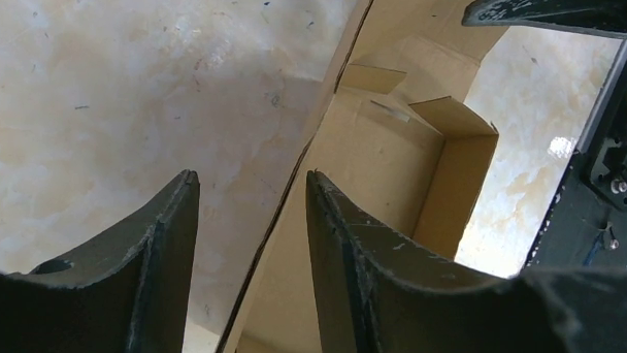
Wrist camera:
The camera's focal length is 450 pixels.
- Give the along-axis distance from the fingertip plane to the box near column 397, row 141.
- 11.5 cm forward.
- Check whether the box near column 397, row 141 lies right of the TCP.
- Yes.
